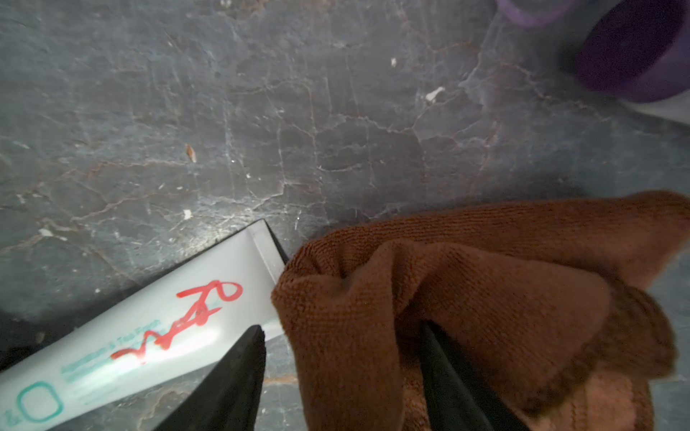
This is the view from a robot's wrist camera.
How far does the spot at pixel (x=412, y=288) lie from the point of view of this shot, in inches? Leave out the unit. 3.4
distance from camera to the spot at pixel (x=463, y=345), in inches? Leave out the unit. 3.1
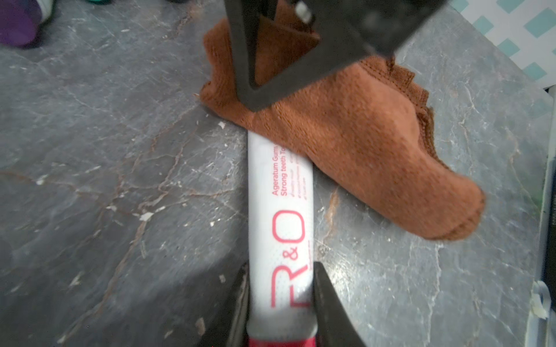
How far does the spot at pixel (x=453, y=232) lie from the point of view of this shot, in inches? Leave out the unit. 4.0
distance from camera to the spot at pixel (x=440, y=269), in inches? Leave out the unit. 5.2
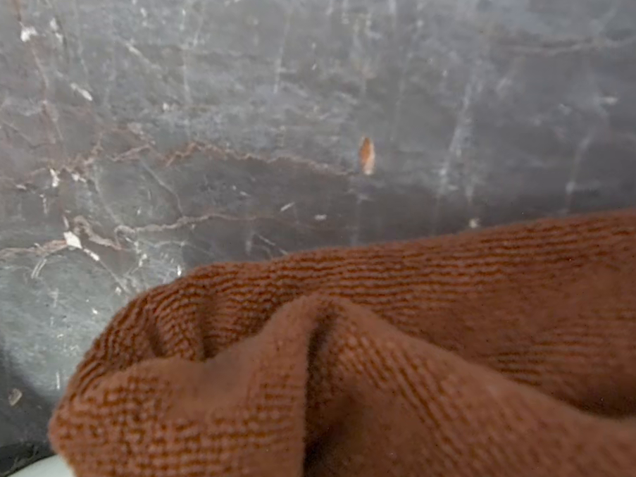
How far does the spot at pixel (x=264, y=212) lie from the point of view of this shot, in inches? Leave out the unit. 4.3
distance from camera to the spot at pixel (x=416, y=175), in inches? Leave out the unit. 4.1
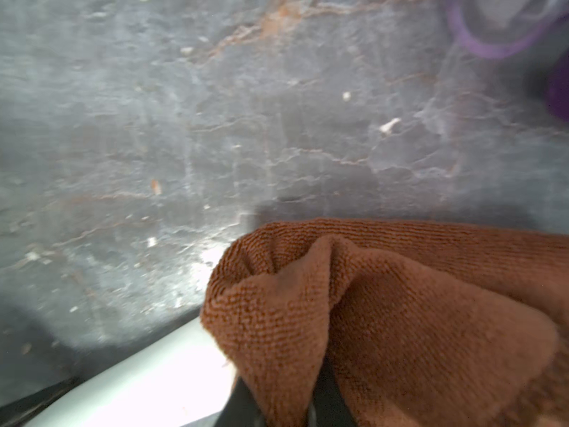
How far does the spot at pixel (x=131, y=88) lie from the point of view of this shot, in inches? Leave out the unit. 3.9
distance from camera to the spot at pixel (x=270, y=375), in inches? Leave out the unit. 2.3
